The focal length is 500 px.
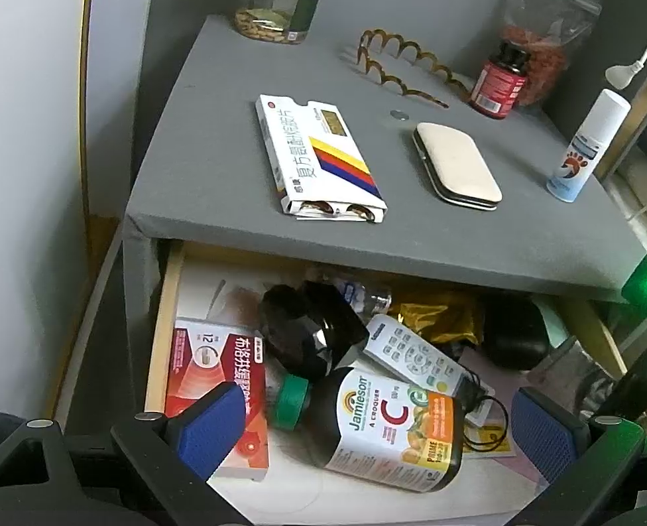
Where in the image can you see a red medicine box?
(220, 375)

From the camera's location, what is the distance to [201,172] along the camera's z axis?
348 mm

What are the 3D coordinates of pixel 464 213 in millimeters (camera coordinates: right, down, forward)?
(116, -43, 413)

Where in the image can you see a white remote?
(415,356)

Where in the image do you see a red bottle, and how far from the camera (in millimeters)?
(498, 79), 580 millimeters

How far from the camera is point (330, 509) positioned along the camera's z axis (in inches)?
13.49

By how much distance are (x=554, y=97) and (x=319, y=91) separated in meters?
0.400

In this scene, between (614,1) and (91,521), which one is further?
(614,1)

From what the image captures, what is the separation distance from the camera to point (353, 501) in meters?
0.351

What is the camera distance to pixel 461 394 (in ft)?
1.359

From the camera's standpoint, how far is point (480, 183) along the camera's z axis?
435 millimetres

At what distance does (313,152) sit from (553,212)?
0.822ft

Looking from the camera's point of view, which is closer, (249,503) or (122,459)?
(122,459)

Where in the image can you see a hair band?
(396, 67)

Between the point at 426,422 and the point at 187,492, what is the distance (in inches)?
12.27

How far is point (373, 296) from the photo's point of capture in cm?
46.3

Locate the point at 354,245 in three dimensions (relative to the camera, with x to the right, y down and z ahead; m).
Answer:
(0.020, -0.011, 0.340)

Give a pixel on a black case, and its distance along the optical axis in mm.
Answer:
[515, 332], 459 mm

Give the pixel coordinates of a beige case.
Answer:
[455,163]

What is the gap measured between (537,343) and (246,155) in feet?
1.054

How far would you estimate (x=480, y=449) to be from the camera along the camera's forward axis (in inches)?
15.80

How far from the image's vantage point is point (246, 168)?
1.204 feet

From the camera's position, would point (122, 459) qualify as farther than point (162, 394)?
No
